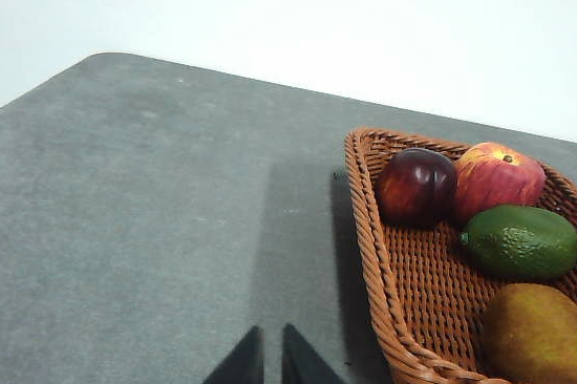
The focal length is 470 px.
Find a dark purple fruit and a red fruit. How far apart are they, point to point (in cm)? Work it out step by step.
Dark purple fruit: pixel (417, 186), depth: about 36.4 cm
Red fruit: pixel (495, 177), depth: about 36.7 cm
Gap across the image: about 6.1 cm
Depth gap = 36.7 - 36.4 = 0.3 cm
Straight-line distance = sqrt(gap across the image^2 + depth gap^2) = sqrt(6.1^2 + 0.3^2) = 6.1 cm
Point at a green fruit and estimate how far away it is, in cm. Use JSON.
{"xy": [519, 240], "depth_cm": 32.9}
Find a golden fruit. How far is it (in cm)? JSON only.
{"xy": [543, 338], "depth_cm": 24.6}
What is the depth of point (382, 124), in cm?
63.8
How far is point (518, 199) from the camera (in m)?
0.366
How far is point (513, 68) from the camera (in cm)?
67.9
